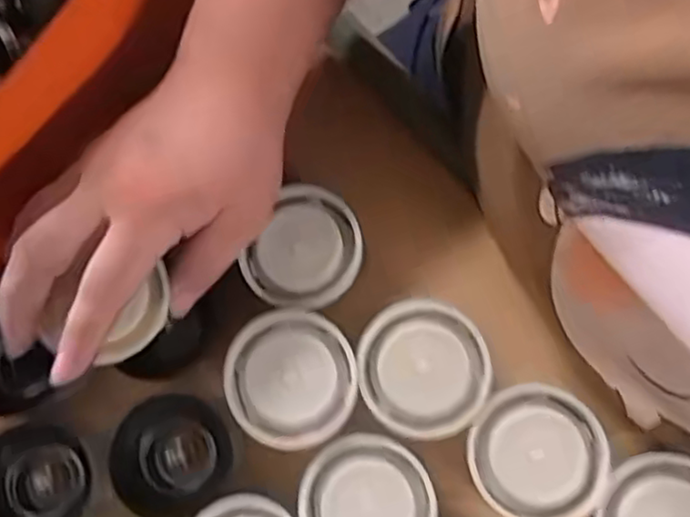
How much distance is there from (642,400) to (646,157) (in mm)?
146

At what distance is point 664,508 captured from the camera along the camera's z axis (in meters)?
0.312

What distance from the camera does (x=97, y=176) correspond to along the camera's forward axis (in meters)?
0.305

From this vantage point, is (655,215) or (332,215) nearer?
(655,215)

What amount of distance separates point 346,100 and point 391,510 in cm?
23.2

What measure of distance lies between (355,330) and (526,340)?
0.092 m

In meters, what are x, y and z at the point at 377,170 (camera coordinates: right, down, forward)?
(0.019, -0.051, 0.400)

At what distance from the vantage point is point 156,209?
0.967 feet

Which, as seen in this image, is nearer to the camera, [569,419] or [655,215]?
[655,215]

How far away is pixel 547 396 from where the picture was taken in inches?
12.82

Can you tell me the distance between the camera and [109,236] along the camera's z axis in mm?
292

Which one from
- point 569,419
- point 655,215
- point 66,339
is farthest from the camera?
point 569,419

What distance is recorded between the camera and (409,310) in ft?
1.106

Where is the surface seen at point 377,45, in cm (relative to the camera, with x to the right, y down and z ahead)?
(2.0, -13.1, 42.1)

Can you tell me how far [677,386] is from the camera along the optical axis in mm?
308

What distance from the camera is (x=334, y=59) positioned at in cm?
41.3

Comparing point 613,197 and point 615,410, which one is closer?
point 613,197

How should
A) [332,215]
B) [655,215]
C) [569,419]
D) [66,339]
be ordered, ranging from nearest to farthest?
[655,215] → [66,339] → [569,419] → [332,215]

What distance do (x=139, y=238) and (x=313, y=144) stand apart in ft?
0.460

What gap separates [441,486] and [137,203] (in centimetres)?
20.6

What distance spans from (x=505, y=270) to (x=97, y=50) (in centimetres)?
24.8

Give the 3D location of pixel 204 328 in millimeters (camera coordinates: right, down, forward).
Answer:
(-78, 39, 381)

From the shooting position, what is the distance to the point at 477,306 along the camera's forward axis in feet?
1.237
